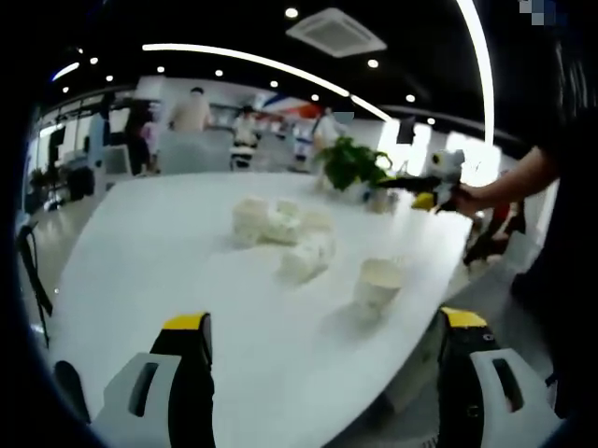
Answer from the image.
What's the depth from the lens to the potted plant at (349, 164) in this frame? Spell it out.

eight hundred millimetres

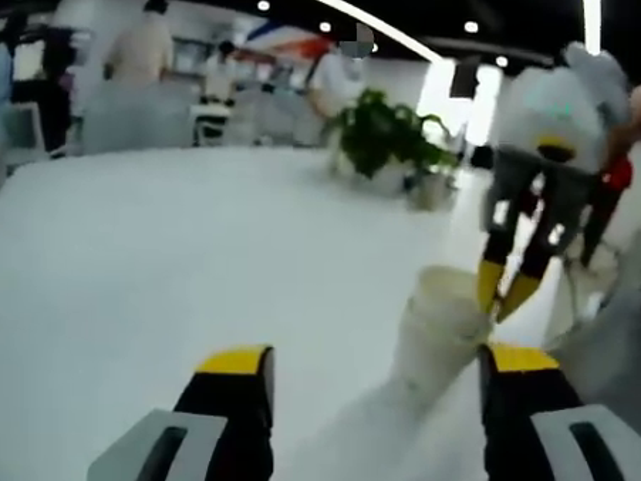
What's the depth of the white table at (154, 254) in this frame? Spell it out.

four hundred four millimetres

